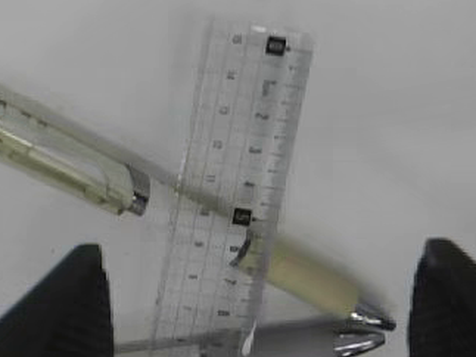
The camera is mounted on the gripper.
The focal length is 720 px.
does the gripper need to shift right to line up with the grey pen located at (294, 345)
Reply YES or NO. YES
tell me up or down in the wrist image to point at the grey pen located at (294, 345) down
aligned with the yellowish pen located at (47, 148) within 1.2 inches? Reply YES or NO. NO
